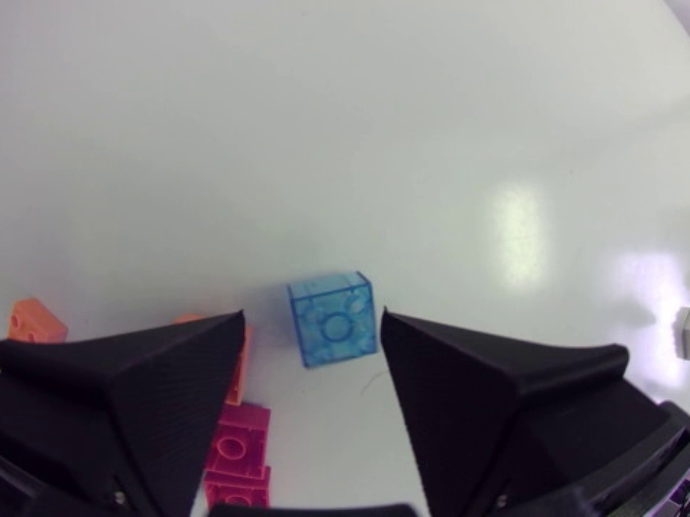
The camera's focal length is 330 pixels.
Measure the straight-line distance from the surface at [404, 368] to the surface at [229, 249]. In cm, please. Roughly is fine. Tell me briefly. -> Just about 9 cm.
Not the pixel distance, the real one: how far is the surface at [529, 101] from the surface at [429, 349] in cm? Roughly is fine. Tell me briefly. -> Looks like 17 cm.
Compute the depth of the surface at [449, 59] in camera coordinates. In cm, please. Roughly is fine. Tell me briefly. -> Approximately 15 cm.
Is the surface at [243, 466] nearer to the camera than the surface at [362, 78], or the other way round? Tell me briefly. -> The surface at [243, 466], I think.
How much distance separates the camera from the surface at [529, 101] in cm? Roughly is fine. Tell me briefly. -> It's 16 cm away.
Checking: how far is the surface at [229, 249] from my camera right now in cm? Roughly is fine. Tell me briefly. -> The camera is 14 cm from the surface at [229, 249].
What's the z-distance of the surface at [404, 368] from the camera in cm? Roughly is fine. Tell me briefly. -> 10 cm.
